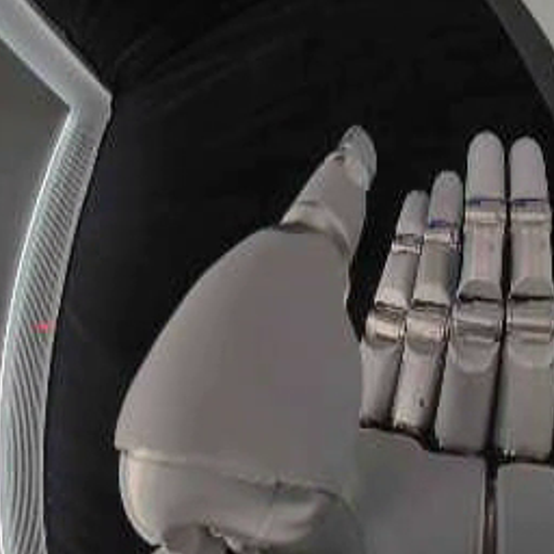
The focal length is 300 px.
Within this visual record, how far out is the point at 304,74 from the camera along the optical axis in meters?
0.798

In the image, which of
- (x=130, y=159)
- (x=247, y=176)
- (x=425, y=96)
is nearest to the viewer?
(x=425, y=96)

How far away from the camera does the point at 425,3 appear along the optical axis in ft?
2.141

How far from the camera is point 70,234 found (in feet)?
4.373

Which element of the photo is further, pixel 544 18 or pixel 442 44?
pixel 442 44

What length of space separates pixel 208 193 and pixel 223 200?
0.068m

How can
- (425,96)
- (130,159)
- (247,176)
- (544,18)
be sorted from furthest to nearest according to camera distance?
(130,159) → (247,176) → (425,96) → (544,18)

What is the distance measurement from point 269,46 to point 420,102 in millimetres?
571

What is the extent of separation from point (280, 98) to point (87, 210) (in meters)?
1.044

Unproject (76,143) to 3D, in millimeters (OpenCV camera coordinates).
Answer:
(-1028, -509, 1279)

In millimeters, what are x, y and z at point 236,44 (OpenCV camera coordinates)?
(-174, -693, 990)

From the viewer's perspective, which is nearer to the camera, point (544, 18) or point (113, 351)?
point (544, 18)

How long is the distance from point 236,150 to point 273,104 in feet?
0.502

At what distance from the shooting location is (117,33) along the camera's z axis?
1.073 metres

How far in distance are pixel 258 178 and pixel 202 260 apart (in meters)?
0.236

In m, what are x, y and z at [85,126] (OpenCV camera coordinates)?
(-0.997, -0.583, 1.290)

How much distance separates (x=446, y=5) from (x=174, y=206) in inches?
37.88

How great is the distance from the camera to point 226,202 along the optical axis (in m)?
0.822

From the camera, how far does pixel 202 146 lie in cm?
93.7

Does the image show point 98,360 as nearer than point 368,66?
No

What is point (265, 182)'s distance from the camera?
770 mm

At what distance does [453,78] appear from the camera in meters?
0.552

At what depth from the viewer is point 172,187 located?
3.164 ft
